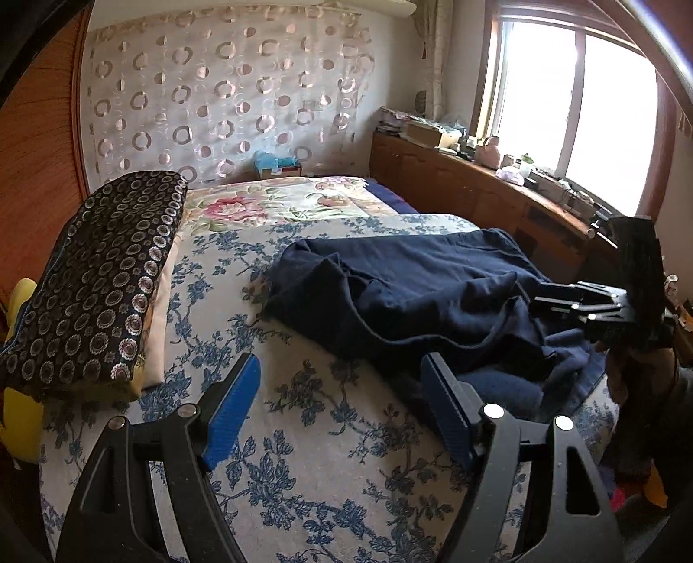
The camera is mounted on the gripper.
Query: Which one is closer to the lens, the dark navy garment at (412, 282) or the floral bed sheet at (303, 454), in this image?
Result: floral bed sheet
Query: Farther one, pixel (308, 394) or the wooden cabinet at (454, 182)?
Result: wooden cabinet at (454, 182)
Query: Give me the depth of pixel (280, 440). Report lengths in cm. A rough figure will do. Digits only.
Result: 15
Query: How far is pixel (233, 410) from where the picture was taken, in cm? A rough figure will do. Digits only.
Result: 8
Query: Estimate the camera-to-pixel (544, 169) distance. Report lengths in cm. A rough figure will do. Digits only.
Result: 125
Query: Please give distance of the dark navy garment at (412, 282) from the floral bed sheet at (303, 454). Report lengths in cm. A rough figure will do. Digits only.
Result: 21
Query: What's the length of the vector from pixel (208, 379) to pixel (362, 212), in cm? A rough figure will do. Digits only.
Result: 102
